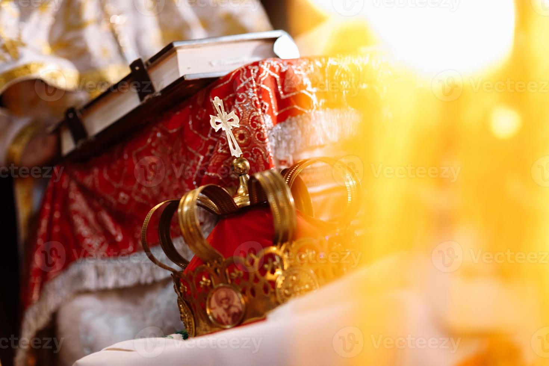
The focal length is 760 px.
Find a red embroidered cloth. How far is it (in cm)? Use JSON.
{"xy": [184, 166], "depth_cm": 88.1}
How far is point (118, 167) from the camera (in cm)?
97.0
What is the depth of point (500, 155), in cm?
62.3
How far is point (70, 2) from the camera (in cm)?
120.5
